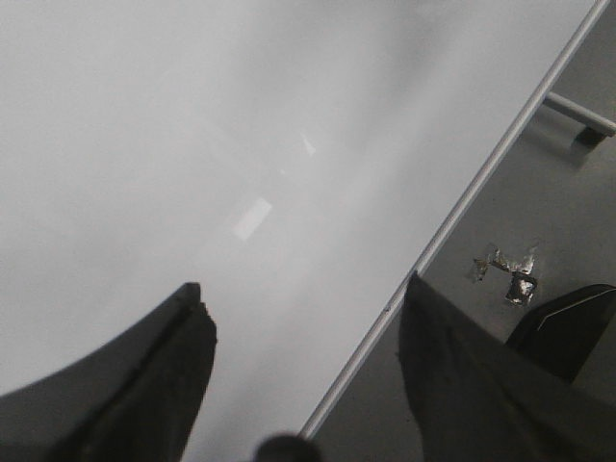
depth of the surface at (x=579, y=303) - 93.4 cm
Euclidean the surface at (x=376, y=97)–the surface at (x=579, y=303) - 81.6 cm
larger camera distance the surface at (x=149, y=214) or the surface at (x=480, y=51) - the surface at (x=480, y=51)
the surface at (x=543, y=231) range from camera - 110.7 cm
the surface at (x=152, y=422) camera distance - 8.0 cm
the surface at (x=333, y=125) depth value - 31.7 cm
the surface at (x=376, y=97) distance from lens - 33.2 cm
